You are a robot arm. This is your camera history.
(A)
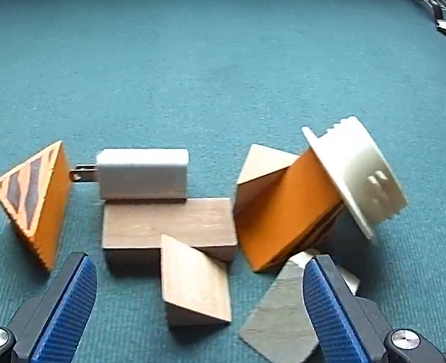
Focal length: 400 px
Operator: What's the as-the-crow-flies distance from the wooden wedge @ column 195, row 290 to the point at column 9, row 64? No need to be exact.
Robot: 24 cm.
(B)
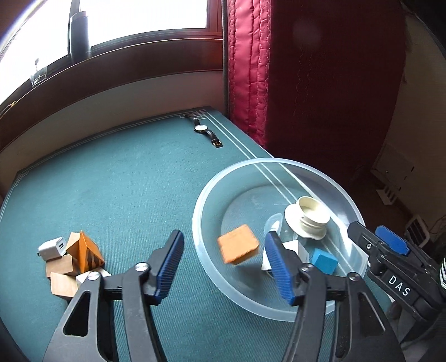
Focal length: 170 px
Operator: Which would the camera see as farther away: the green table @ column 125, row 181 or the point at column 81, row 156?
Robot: The point at column 81, row 156.
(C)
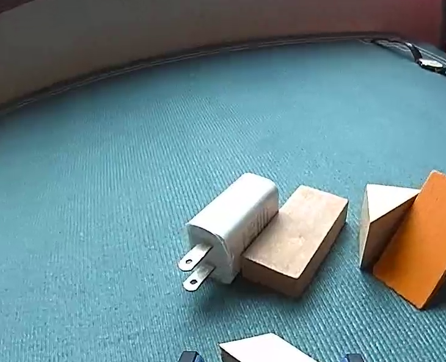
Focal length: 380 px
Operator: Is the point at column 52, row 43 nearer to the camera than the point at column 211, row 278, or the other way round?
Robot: The point at column 211, row 278.
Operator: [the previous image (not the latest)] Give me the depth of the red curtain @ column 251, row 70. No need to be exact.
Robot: 30 cm.
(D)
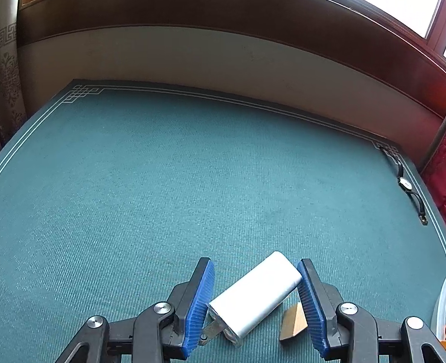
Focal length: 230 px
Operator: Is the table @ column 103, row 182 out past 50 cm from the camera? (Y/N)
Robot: N.
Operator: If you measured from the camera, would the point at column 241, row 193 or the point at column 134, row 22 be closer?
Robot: The point at column 241, row 193.
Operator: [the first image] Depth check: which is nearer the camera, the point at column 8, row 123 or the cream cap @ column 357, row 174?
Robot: The cream cap @ column 357, row 174.
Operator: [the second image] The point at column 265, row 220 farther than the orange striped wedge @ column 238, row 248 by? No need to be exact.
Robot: 7 cm.
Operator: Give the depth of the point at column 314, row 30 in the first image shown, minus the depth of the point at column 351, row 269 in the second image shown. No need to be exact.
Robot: 18 cm.
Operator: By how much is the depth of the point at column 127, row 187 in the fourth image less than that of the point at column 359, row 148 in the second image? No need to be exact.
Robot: 38 cm.
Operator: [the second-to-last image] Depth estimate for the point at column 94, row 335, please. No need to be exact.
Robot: 15 cm.
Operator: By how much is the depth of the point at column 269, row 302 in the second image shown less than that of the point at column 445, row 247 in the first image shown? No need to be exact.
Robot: 5 cm.
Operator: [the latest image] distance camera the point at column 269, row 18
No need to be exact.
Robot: 32 cm.
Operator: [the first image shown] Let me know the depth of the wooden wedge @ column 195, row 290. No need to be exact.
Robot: 15 cm.
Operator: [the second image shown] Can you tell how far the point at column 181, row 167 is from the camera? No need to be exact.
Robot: 29 cm.
